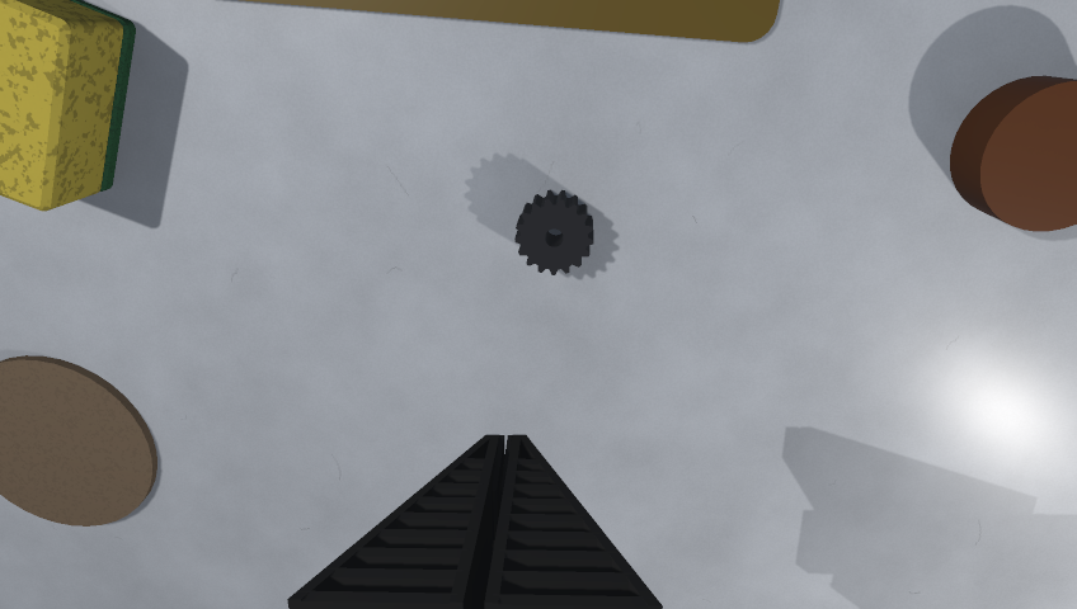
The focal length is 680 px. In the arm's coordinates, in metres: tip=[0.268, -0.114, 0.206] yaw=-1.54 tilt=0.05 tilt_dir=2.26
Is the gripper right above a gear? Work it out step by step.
Gear: pixel (550, 244)
Spot straight below the gripper: (540, 271)
Gap right in the picture ≈ 0.003 m
Gap up in the picture ≈ 0.009 m
Picture right, in the arm's axes = (cos(yaw), sin(yaw)) = (cos(-1.54), sin(-1.54)) = (0.031, -1.000)
Picture up, in the arm's axes = (-sin(yaw), cos(yaw)) = (1.000, 0.031)
Move = gap right × picture right + gap up × picture up = 0.003 × (0.031, -1.000) + 0.009 × (1.000, 0.031) = (0.009, -0.003) m
Goal = tip + move = (0.268, -0.114) + (0.009, -0.003) = (0.277, -0.117) m
Distance to move = √(0.009² + (-0.003)²) = 0.009 m
Lined up (within 0.02 m)? 0.009 < 0.02, so yes
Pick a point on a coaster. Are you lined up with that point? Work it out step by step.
Coaster: pixel (71, 443)
Spot straight below the gripper: (540, 271)
Gap right in the picture ≈ -0.209 m
Gap up in the picture ≈ -0.089 m
Picture right, in the arm's axes = (cos(yaw), sin(yaw)) = (cos(-1.54), sin(-1.54)) = (0.031, -1.000)
Picture up, in the arm's axes = (-sin(yaw), cos(yaw)) = (1.000, 0.031)
Move = gap right × picture right + gap up × picture up = -0.209 × (0.031, -1.000) + (-0.089) × (1.000, 0.031) = (-0.095, 0.206) m
Goal = tip + move = (0.268, -0.114) + (-0.095, 0.206) = (0.173, 0.092) m
Distance to move = √((-0.095)² + 0.206²) = 0.227 m
Lined up (within 0.02 m)? 0.227 ≥ 0.02, so no
